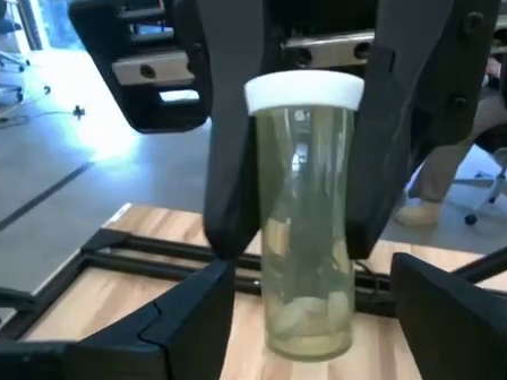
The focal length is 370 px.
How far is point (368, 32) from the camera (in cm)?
11.5
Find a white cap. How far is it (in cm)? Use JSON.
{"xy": [289, 88], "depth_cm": 7.6}
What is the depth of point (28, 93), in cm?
380.6
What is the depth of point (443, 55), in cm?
8.8
